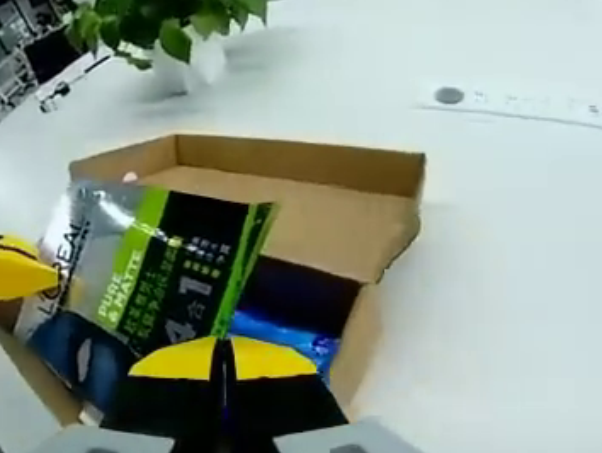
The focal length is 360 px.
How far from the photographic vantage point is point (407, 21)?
0.610 meters

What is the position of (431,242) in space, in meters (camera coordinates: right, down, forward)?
(0.112, 0.016, 0.293)

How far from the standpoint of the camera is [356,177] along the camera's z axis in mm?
329

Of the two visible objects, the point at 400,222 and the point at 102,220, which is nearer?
the point at 102,220

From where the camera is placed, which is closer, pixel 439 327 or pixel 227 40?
pixel 439 327

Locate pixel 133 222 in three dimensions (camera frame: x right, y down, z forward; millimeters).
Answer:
(-82, -1, 164)

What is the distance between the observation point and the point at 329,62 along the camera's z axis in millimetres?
561

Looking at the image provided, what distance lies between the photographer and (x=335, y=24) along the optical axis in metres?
0.675

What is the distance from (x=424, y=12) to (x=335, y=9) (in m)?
0.232

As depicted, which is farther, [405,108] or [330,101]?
[330,101]

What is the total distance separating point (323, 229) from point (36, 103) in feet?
4.580

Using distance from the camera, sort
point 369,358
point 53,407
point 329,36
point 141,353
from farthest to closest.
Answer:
point 329,36
point 369,358
point 53,407
point 141,353

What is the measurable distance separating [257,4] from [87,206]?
1.655 feet

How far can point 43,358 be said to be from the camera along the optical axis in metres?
0.152

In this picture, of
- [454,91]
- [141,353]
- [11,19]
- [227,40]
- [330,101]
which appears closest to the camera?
[141,353]

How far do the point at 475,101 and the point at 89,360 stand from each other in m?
0.466

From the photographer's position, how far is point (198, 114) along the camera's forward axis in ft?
1.803

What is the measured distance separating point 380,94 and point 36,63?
9.773ft

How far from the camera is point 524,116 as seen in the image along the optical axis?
357 mm

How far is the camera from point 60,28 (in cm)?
206.1

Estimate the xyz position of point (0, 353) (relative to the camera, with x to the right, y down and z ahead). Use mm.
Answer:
(-341, 170, 298)

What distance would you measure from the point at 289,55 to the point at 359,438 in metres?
0.662

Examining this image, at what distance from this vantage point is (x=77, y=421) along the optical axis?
0.172m
